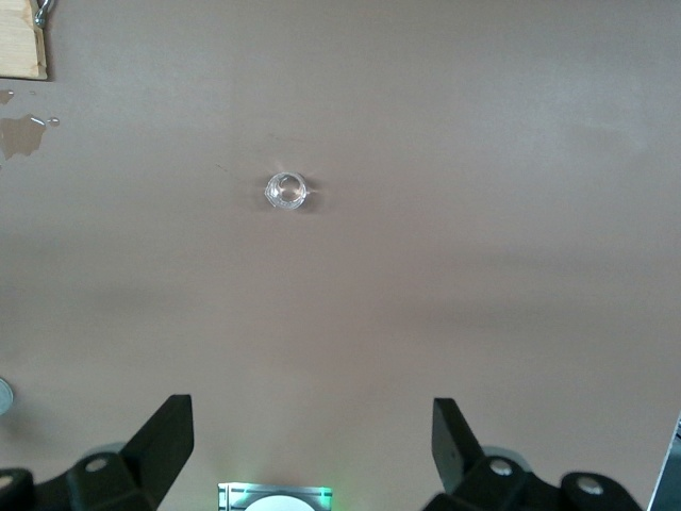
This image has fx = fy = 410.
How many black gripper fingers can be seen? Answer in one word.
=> Two
What's the z-distance of the cup at (286, 191) from the camera in mm?
=> 583 millimetres.
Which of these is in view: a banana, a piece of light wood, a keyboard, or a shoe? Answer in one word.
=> Wood
Work out how far the spot at pixel (251, 113) is from the camera's viewpoint. Answer in mm.
=> 555 millimetres.
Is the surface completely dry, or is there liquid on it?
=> There is a small puddle of clear liquid on the surface near the left edge.
i need the depth for the spot at pixel (649, 80)
Answer in mm.
=> 558 millimetres.
As seen in the photo, which lies farther from the camera: the spot at pixel (460, 480) or the spot at pixel (646, 274)?
=> The spot at pixel (646, 274).
